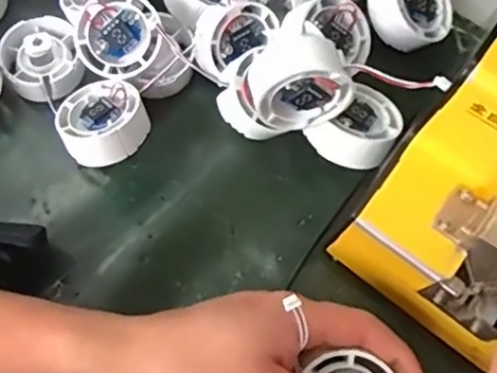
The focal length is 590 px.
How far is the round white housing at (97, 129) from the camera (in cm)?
36.7
